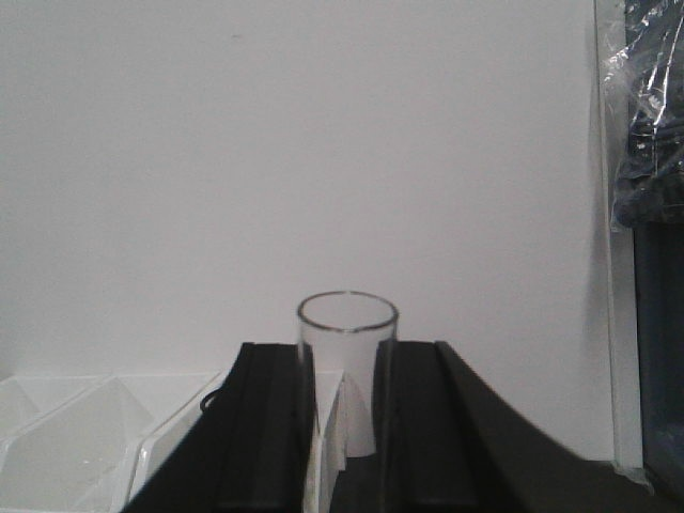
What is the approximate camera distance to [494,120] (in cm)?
60.0

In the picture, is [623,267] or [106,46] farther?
[106,46]

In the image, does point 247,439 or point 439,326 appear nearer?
point 247,439

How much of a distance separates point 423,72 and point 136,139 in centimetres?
36.8

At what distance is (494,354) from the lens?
2.055 feet

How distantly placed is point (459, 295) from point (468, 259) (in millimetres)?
45

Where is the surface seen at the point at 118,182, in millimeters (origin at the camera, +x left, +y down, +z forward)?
(290, -75, 692)

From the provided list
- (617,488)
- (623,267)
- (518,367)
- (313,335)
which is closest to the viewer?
(617,488)

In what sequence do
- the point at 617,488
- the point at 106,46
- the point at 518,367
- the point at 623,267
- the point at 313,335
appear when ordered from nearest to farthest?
the point at 617,488
the point at 313,335
the point at 623,267
the point at 518,367
the point at 106,46

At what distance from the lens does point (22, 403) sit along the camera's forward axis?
734mm

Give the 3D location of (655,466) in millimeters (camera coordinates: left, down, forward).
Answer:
(-327, 237, 559)

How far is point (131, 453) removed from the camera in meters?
0.51

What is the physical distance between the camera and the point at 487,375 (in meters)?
0.63

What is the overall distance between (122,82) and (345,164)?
30.4cm

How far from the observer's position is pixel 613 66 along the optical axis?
54.3 cm

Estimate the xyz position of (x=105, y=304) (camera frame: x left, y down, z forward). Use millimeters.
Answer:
(317, 86, 716)

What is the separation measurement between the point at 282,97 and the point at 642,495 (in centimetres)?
62.2

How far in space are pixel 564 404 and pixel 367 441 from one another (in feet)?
1.92

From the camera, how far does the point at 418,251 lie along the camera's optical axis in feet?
2.07

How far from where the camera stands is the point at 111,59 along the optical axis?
673 mm

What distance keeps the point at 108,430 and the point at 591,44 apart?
0.73 metres

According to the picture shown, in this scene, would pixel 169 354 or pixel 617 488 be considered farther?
pixel 169 354

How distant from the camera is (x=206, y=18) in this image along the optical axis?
64.6 centimetres
